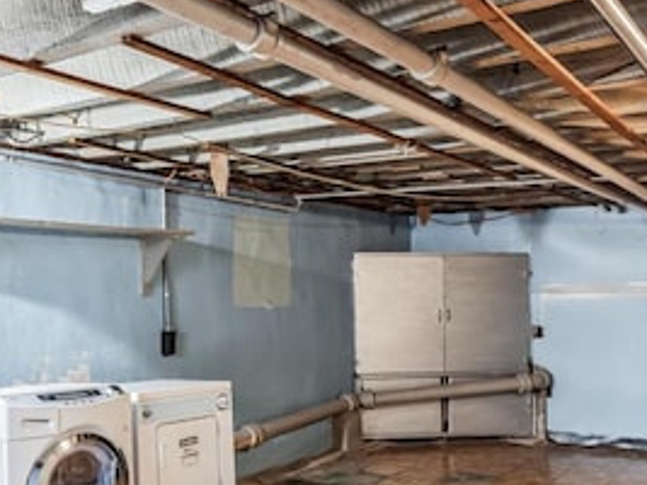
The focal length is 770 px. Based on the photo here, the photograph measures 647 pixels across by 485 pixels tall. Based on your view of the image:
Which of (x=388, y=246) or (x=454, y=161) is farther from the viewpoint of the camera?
(x=388, y=246)

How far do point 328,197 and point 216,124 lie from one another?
2.55 metres

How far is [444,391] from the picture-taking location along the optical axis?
6572 millimetres

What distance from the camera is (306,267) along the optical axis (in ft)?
20.3

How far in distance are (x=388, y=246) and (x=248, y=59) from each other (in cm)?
478

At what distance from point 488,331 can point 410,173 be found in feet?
7.11

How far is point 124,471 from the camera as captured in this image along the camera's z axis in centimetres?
326

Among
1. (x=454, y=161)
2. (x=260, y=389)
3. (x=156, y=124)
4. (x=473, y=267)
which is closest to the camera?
(x=156, y=124)

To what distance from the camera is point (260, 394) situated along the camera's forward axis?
5561 millimetres

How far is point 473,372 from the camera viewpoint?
6732 mm

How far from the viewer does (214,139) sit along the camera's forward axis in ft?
12.9

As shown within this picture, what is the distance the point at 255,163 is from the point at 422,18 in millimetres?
2554

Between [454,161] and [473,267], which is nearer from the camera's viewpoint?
[454,161]

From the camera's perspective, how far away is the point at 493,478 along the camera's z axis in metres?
5.49

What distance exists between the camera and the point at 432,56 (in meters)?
2.40

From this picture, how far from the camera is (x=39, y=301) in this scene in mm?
3981

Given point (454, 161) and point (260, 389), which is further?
point (260, 389)

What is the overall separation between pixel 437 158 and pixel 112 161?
6.23ft

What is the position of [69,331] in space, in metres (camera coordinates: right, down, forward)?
(-1.43, 0.50, 4.14)

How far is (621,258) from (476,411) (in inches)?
69.6

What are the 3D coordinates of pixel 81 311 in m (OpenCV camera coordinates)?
(-1.39, 0.39, 4.23)

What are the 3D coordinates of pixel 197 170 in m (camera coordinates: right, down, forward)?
(-0.81, -0.45, 4.82)

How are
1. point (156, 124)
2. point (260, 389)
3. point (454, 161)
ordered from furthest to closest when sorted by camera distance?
point (260, 389), point (454, 161), point (156, 124)
